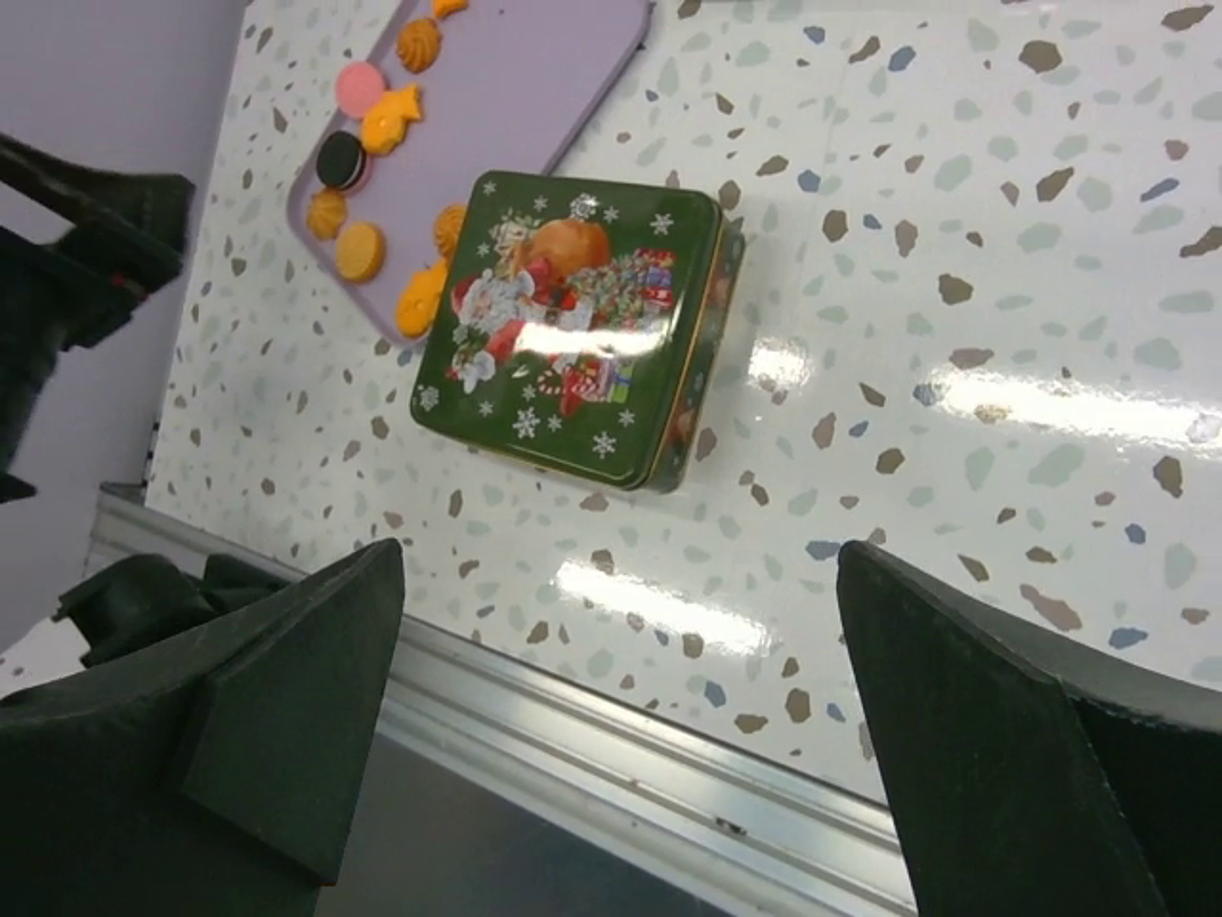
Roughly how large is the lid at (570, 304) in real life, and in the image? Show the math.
Physical span ≈ 16.5 cm
Edges: (524, 458), (607, 184)
Span in pixels = √((607 - 524)² + (458 - 184)²) = 286 px
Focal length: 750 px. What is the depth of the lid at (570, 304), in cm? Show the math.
Depth = focal length · physical span / span in pixels = 750 · 16.5 / 286 = 43.3 cm
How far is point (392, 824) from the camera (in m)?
0.54
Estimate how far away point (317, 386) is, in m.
0.62
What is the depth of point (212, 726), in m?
0.08
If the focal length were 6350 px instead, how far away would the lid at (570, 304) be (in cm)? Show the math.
Depth = focal length · physical span / span in pixels = 6350 · 16.5 / 286 = 366.3 cm
